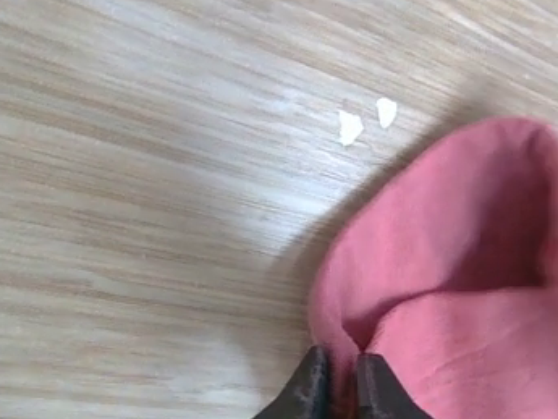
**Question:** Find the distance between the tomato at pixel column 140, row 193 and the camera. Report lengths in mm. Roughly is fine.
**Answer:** I'd need a view that shows the tomato, and this one doesn't.

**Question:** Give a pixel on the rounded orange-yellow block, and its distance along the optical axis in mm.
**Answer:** I can't see the rounded orange-yellow block here.

